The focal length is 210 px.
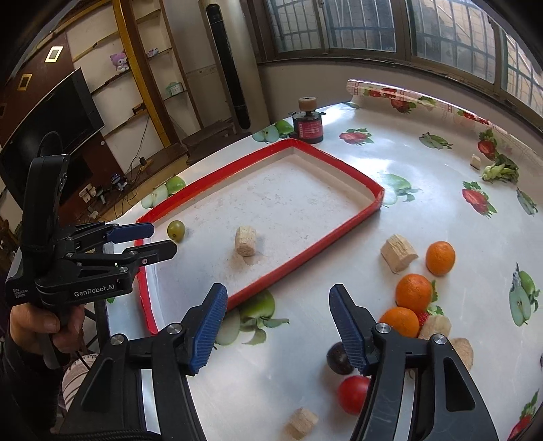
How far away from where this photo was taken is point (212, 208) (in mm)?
299

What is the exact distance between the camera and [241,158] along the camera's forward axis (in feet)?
1.06

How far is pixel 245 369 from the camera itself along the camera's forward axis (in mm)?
154

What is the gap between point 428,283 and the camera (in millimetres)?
143

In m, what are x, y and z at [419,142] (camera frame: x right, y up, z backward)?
(0.305, 0.195, -0.339)

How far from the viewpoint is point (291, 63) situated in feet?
4.42

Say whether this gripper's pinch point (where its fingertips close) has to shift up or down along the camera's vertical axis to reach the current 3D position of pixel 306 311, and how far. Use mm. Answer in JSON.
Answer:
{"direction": "down", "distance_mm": 35}

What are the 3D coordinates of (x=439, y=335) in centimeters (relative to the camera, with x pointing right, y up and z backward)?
(6.9, -4.3, -6.1)

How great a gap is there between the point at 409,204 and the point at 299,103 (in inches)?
10.17

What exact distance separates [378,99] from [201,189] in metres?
0.52

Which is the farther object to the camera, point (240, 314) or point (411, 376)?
point (240, 314)

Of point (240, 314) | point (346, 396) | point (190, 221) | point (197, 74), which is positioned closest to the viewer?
point (346, 396)

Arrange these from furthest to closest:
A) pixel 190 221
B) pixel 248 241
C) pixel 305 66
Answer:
pixel 305 66
pixel 190 221
pixel 248 241

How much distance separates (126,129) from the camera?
4.603 feet

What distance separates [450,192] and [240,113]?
192.2cm

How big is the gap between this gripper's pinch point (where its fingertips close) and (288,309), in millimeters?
67

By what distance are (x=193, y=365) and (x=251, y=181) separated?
0.959ft

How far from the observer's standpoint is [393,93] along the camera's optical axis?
364 mm

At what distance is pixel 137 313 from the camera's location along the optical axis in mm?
200

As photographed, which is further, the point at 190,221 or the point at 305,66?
the point at 305,66

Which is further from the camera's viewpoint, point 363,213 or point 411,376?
point 363,213

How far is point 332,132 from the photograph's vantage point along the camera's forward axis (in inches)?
15.86

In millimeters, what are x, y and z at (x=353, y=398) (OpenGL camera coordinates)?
(53, -116, -106)

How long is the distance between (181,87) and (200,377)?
2.12 metres

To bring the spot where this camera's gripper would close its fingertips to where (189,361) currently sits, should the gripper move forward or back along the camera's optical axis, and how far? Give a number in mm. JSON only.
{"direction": "back", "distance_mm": 69}

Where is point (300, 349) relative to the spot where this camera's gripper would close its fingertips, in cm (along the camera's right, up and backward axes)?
(1.9, -6.3, -3.0)

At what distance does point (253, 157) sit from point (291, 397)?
33.1 centimetres
